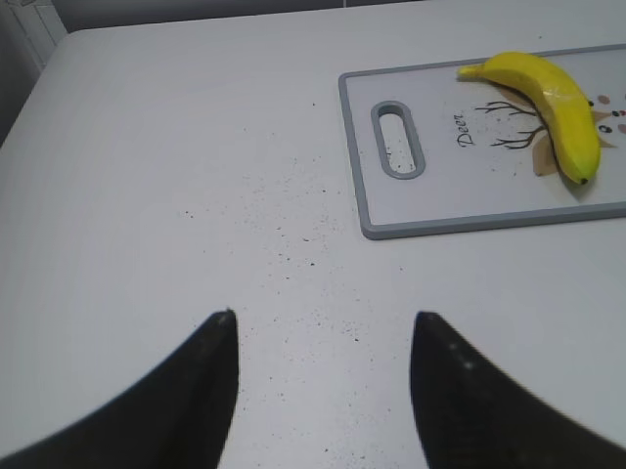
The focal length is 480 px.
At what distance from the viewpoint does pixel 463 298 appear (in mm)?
363

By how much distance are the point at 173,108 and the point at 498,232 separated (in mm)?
360

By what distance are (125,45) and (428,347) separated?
63.4cm

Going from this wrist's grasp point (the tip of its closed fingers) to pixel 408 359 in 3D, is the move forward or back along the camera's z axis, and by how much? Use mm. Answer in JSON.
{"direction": "forward", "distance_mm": 217}

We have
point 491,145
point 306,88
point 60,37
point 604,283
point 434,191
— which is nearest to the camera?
point 604,283

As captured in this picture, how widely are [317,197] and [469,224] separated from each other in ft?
0.439

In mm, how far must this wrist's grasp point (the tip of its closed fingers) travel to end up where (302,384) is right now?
226

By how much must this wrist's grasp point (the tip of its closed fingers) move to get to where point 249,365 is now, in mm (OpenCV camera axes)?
(-49, 71, 222)

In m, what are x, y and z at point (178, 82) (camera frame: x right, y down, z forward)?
(-0.160, -0.160, 0.561)

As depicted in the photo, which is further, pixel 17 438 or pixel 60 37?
pixel 60 37

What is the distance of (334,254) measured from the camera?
0.396 metres

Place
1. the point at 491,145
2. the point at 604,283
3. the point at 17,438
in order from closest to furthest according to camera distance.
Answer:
the point at 17,438 < the point at 604,283 < the point at 491,145

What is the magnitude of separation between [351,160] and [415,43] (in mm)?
213

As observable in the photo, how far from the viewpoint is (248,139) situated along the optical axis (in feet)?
1.613

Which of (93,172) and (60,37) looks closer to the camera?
(93,172)

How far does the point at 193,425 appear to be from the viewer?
84mm

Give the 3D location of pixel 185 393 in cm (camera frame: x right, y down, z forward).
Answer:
(-2.2, 2.9, 8.1)

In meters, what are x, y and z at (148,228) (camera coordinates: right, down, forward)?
(-0.149, 0.007, 0.427)

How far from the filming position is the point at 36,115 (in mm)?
540

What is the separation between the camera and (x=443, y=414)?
0.309ft

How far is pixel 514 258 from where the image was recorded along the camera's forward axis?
1.251 ft

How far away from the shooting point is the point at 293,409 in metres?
0.321

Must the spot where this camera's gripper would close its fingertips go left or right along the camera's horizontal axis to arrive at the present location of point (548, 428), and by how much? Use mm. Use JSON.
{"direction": "right", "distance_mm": 32}

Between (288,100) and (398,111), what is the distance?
122 millimetres

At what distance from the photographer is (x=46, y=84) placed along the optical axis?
0.577 metres

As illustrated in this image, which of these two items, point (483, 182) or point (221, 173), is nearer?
point (483, 182)

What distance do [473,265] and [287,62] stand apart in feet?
1.099
